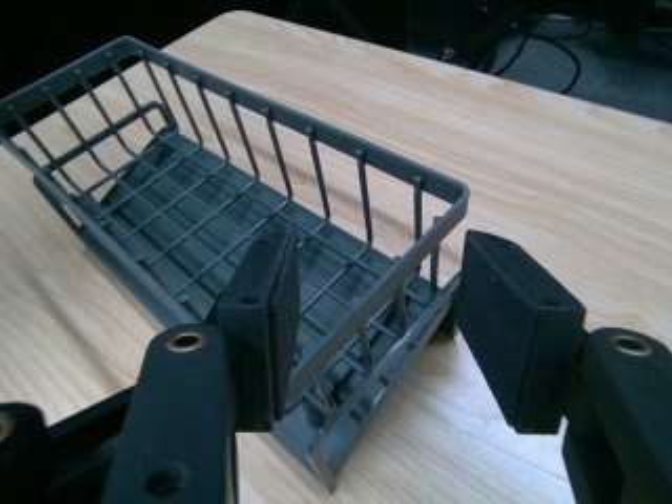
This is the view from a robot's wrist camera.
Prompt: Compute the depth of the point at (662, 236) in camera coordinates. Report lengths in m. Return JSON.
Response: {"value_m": 0.244}

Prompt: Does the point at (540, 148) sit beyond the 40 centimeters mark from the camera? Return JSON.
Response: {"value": false}

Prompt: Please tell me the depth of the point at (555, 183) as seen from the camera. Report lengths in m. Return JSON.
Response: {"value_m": 0.279}

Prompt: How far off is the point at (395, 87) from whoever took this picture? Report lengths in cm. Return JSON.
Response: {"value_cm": 37.2}

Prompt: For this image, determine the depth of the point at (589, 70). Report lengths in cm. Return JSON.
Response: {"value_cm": 140.1}

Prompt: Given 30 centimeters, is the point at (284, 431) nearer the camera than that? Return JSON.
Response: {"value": true}

